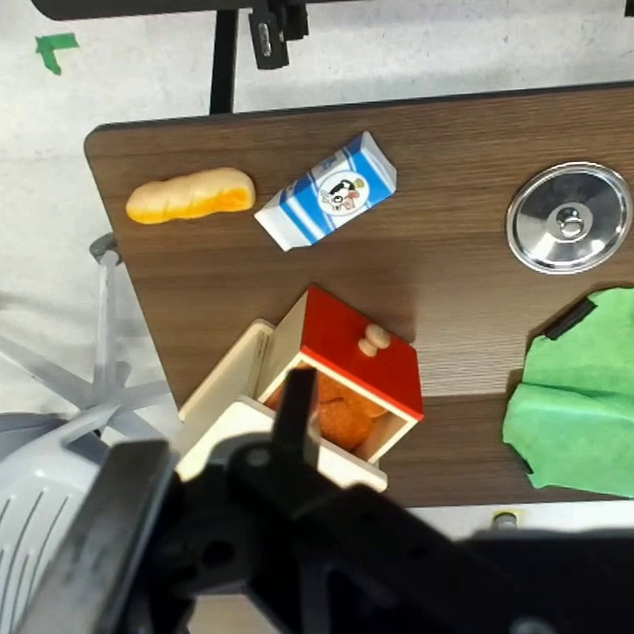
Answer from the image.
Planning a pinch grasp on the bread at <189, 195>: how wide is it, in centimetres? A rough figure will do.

About 3 centimetres, judging by the image.

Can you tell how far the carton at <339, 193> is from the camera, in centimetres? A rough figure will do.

About 46 centimetres.

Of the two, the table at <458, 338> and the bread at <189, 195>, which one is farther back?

The more distant is the table.

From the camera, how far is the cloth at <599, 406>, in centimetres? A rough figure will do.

The depth is 60 centimetres.

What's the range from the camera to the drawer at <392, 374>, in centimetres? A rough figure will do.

The depth is 54 centimetres.

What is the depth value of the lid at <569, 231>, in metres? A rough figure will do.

Close to 0.51 metres.

